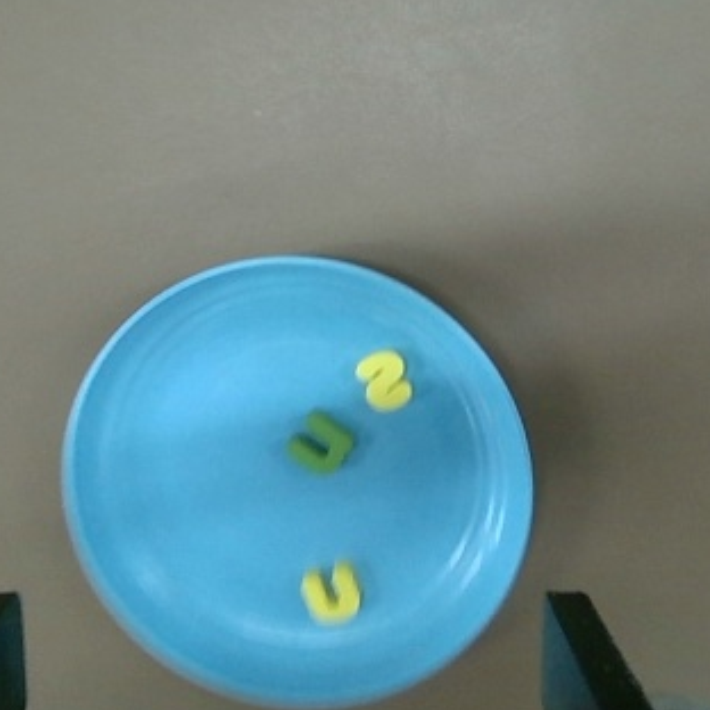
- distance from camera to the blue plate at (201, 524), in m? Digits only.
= 0.392
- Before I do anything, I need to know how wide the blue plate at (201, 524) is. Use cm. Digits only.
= 19.6
